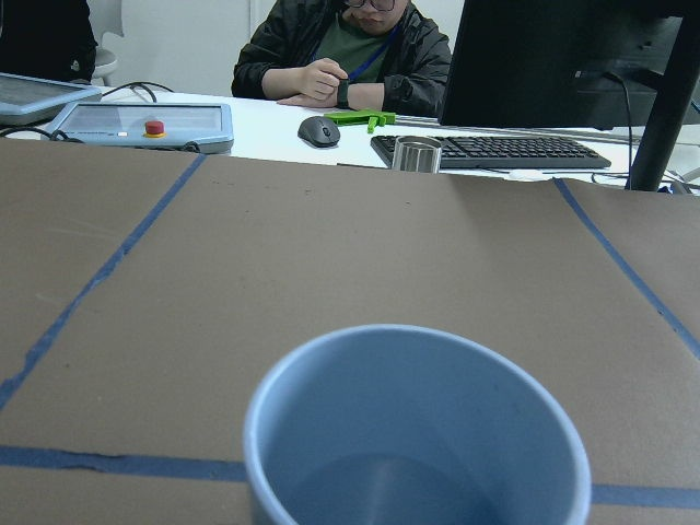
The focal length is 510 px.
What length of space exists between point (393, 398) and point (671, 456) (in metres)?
0.184

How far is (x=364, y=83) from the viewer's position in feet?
3.876

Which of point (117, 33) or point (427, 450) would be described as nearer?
point (427, 450)

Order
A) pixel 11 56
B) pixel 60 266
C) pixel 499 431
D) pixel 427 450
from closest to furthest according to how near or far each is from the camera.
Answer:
1. pixel 499 431
2. pixel 427 450
3. pixel 60 266
4. pixel 11 56

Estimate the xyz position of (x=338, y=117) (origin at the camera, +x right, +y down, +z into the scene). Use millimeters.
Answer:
(-27, -302, 1065)

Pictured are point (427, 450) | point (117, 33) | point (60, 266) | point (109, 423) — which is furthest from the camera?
point (117, 33)

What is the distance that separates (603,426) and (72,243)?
0.378 meters

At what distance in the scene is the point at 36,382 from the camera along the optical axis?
26.2 cm

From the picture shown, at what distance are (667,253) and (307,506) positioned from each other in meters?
0.426

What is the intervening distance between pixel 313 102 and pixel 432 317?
0.944 m

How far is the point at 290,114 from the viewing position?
1.114 metres

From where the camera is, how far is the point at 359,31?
122.9 centimetres

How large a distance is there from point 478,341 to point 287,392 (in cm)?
20.8

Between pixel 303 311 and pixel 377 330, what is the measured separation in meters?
0.190

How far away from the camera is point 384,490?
0.174m

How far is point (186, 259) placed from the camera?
14.84 inches

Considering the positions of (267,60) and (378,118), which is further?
(267,60)

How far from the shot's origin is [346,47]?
123.9cm

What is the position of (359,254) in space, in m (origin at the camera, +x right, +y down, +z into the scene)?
(0.006, -0.005, 0.407)

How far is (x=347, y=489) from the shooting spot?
6.79 inches

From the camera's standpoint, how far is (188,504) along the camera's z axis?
0.211m

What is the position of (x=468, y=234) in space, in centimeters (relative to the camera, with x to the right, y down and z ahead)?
(10.5, -2.3, 45.3)

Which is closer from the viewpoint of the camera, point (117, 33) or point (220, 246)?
point (220, 246)
